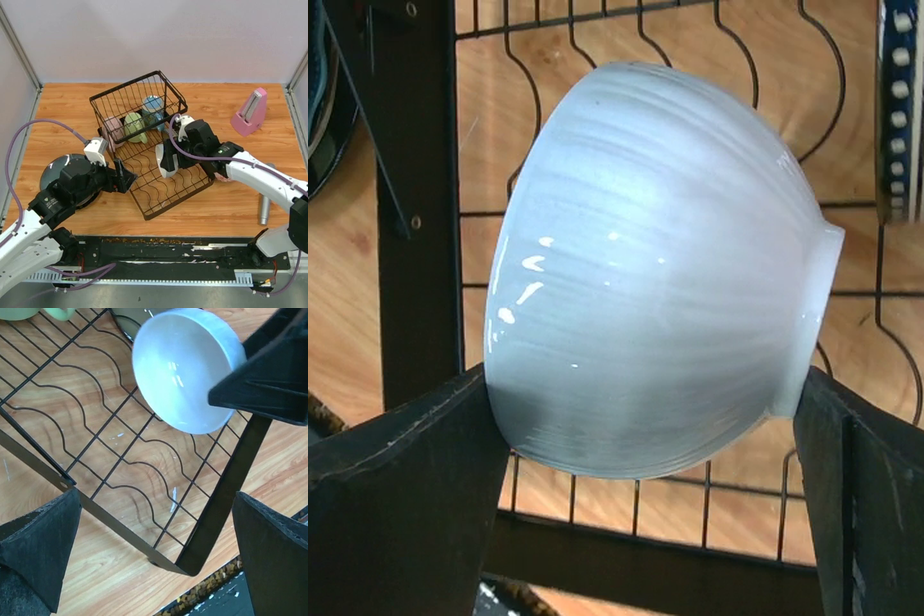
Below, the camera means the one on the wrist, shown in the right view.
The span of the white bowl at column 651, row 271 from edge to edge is 70 mm.
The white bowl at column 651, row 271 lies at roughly 106 mm from the camera.
